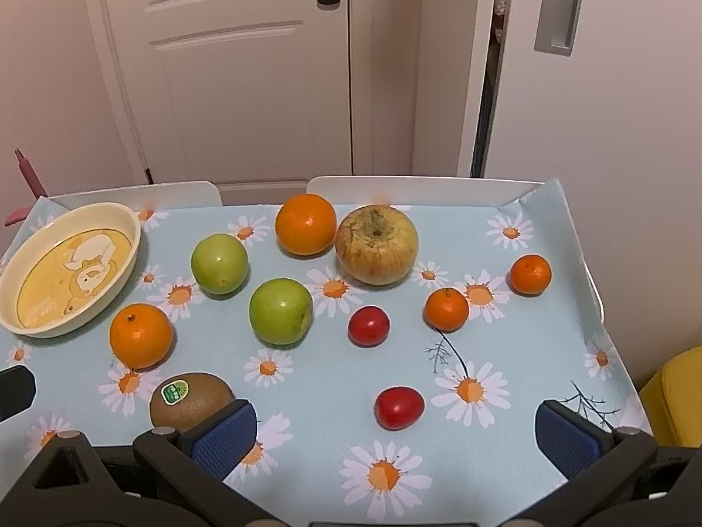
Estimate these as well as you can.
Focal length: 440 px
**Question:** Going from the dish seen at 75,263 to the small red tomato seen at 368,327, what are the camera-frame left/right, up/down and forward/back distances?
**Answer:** right: 34.9 cm, down: 6.4 cm, back: 6.2 cm

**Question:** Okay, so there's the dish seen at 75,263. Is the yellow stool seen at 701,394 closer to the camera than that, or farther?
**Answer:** farther

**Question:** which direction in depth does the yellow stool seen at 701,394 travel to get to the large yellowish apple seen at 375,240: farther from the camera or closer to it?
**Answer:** closer

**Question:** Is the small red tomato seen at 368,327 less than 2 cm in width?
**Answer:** no

